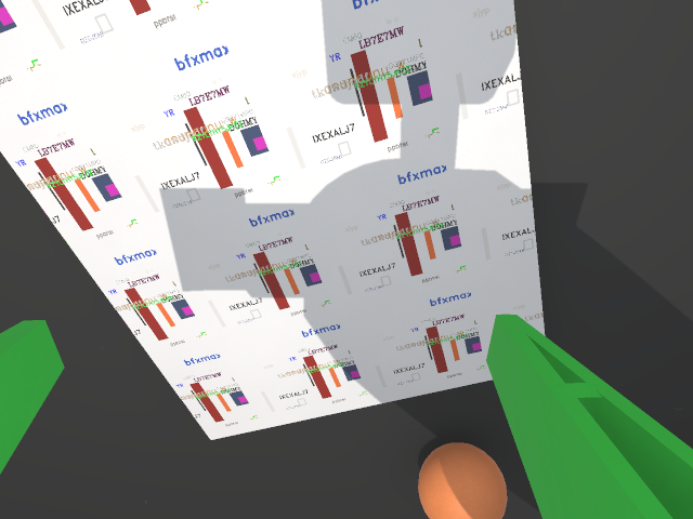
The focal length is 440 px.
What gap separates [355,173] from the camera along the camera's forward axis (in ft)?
0.496

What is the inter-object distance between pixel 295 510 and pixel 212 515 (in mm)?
52

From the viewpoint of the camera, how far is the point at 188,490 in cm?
26.2

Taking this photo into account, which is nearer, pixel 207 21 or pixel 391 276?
pixel 207 21

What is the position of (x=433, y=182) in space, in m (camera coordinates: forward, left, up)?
(0.153, -0.030, 0.027)

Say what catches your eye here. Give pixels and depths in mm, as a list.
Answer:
- ball (461,483): 208 mm
- book (284,188): 154 mm

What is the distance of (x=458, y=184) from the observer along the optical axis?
154 mm

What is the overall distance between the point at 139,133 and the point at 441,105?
0.098m

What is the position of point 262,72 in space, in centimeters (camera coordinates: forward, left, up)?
(13.4, 2.6, 5.7)

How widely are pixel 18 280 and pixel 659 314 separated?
0.278 m

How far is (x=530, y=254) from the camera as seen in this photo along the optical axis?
6.64 inches

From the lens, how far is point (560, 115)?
0.151 m

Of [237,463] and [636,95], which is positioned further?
[237,463]

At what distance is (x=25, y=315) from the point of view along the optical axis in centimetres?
19.3

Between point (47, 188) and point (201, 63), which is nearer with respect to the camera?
point (201, 63)

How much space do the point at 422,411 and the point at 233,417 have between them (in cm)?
9.6

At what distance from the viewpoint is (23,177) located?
5.95 inches

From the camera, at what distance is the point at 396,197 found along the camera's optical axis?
156 millimetres
